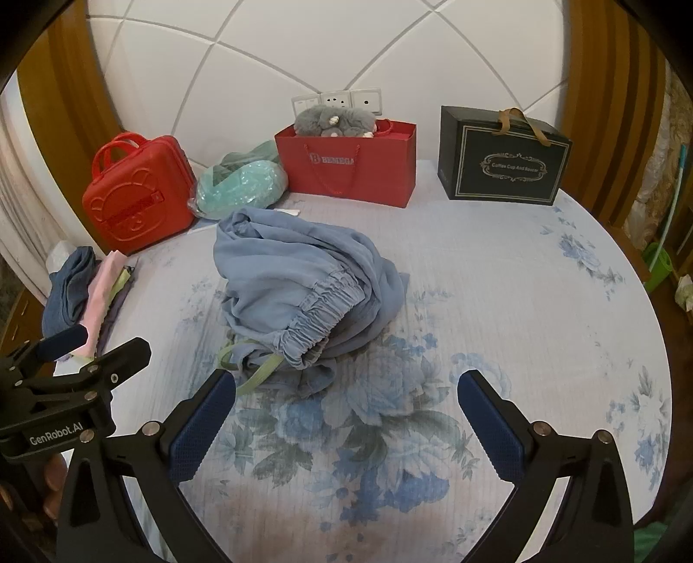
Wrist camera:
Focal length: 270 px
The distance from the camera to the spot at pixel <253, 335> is 280mm.
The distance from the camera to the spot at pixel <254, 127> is 693mm.
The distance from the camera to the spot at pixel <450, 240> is 432mm.
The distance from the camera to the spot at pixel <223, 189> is 502mm.
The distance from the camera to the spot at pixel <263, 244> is 314mm.
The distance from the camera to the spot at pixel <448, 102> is 588mm.
